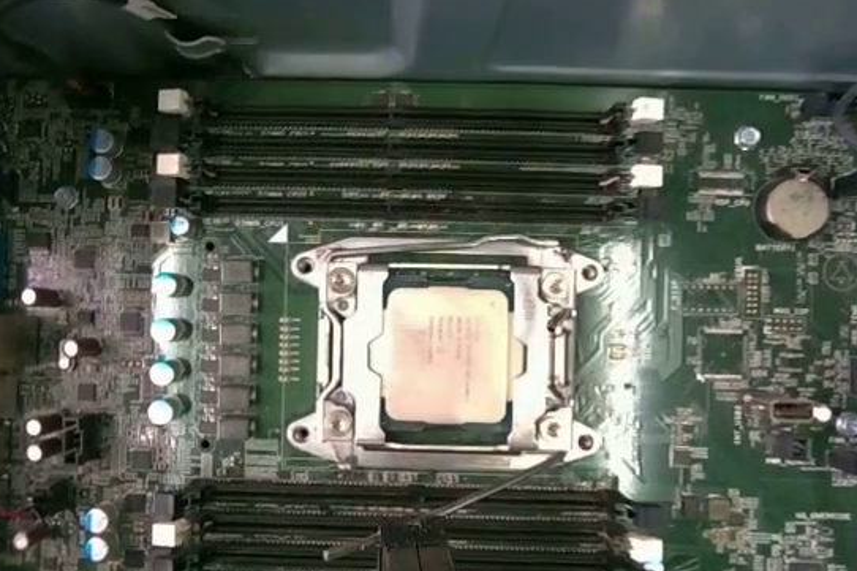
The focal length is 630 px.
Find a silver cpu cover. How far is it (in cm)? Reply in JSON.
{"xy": [440, 353], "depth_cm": 20.0}
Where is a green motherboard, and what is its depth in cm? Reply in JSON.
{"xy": [687, 230], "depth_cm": 20.8}
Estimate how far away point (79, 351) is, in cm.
20.0
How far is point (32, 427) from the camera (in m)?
0.20
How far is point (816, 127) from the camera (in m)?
0.21
